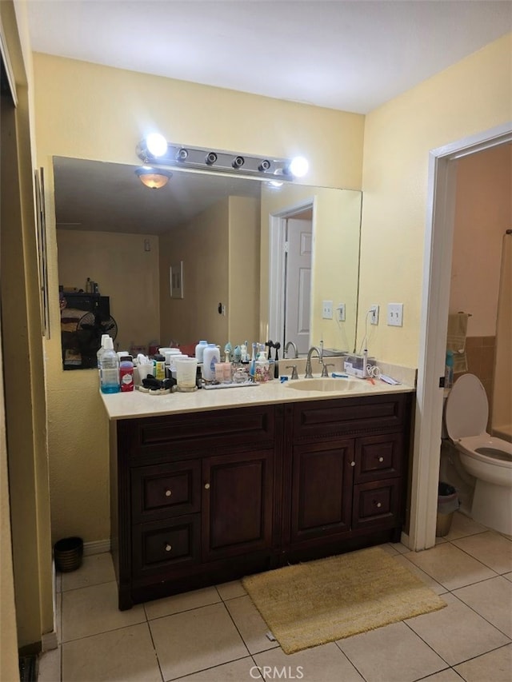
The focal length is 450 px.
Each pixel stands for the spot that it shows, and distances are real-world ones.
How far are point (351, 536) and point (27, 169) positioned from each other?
6.92ft

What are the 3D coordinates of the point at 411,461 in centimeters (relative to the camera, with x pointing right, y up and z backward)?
(81, -63, -233)

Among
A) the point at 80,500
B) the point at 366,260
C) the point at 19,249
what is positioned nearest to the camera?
the point at 19,249

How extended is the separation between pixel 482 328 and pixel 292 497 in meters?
1.83

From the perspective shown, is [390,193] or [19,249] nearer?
[19,249]

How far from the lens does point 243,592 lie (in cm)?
196

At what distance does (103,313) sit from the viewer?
7.12ft

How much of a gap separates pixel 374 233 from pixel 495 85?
2.93ft

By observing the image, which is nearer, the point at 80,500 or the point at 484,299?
the point at 80,500

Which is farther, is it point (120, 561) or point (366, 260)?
point (366, 260)

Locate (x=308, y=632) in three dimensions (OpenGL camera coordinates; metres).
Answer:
(0.20, -1.12, -1.72)

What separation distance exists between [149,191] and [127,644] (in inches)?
76.4

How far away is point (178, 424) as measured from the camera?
181 cm

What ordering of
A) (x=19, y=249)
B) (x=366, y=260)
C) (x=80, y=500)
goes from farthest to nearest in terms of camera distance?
1. (x=366, y=260)
2. (x=80, y=500)
3. (x=19, y=249)

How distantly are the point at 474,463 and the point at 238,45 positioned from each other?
2.41 meters

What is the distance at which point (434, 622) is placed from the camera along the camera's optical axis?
179 cm

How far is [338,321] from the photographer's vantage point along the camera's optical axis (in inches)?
106

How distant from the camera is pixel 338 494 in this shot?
85.8 inches

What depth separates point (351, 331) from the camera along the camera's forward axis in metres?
2.70

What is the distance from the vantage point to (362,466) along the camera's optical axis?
2.22m

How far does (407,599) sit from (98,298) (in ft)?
6.36

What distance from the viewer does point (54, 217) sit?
2014 mm

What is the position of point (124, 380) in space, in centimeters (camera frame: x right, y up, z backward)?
(-61, -19, -207)
